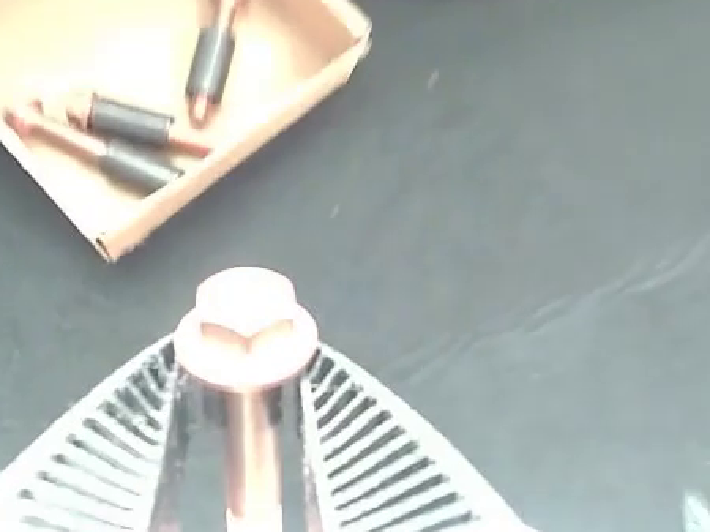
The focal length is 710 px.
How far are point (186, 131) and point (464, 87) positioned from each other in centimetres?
14.1

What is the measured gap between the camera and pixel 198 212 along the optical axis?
322 millimetres

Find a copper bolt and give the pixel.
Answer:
(245, 469)

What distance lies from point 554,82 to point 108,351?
0.256m

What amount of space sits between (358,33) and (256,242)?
0.348 feet

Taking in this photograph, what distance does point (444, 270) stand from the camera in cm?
33.9

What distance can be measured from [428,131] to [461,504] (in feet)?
0.925

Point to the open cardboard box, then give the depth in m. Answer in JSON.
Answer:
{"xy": [319, 84], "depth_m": 0.315}

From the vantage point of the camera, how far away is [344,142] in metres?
0.343

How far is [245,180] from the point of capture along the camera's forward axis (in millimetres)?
330

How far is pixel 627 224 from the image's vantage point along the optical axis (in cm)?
36.3

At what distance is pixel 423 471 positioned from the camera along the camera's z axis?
0.093 metres

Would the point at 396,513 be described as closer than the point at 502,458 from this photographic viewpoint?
Yes

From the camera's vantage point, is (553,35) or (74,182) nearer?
(74,182)

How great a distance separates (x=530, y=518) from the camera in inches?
12.59

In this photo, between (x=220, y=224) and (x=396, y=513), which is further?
(x=220, y=224)

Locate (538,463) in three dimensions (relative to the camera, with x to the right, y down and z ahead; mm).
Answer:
(82, 88, 326)

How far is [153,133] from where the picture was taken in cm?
31.3

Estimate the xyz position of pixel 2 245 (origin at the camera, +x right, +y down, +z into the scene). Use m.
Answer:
(-0.153, -0.009, 0.303)
